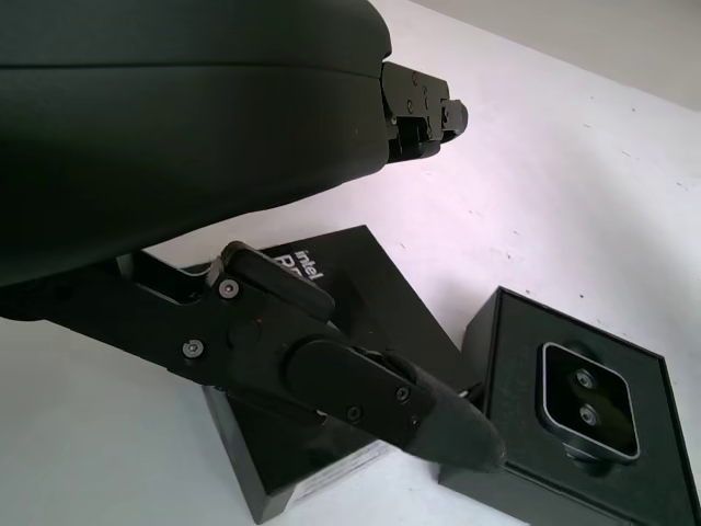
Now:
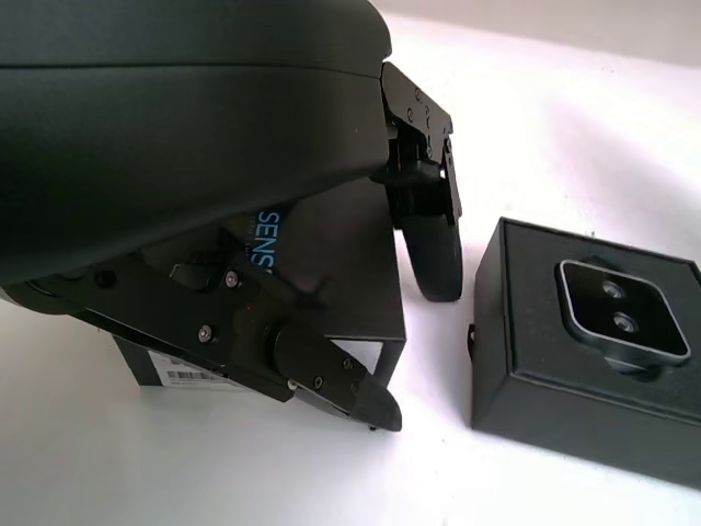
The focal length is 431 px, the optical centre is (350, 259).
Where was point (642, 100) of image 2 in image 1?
[656, 156]
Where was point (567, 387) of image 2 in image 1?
[527, 473]
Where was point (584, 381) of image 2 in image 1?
[542, 470]
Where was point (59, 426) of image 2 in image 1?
[65, 432]
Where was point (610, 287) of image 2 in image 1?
[584, 375]
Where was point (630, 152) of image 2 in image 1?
[632, 214]
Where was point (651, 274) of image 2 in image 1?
[623, 366]
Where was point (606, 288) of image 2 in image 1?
[579, 376]
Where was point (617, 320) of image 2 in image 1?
[582, 411]
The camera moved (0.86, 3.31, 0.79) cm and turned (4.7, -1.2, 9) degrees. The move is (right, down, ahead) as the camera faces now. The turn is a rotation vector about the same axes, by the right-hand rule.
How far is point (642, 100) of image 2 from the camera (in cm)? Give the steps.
Same point in image 1: (656, 156)
Lens distortion: small
Without the rotation = (656, 156) rotated by (-4.7, 1.2, -9) degrees = (646, 145)
Disparity in y = 145 − 100 = 45 px
Pixels from centre = 145 − 259 = -114 px
Depth = (focal length × move down − pixels from centre × move ahead) ÷ disparity = (431 × 3.31 − (-114) × 0.79) ÷ 45 = (1426.61 − (-90.06)) ÷ 45 = 1516.67 ÷ 45 = 33.7 cm
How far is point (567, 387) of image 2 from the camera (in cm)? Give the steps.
Same point in image 1: (527, 473)
Lens distortion: small
Without the rotation = (527, 473) rotated by (-4.7, 1.2, -9) degrees = (582, 488)
Disparity in y = 488 − 387 = 101 px
Pixels from centre = 488 − 259 = 229 px
Depth = (focal length × move down − pixels from centre × move ahead) ÷ disparity = (431 × 3.31 − 229 × 0.79) ÷ 101 = (1426.61 − 180.91) ÷ 101 = 1245.7 ÷ 101 = 12.3 cm
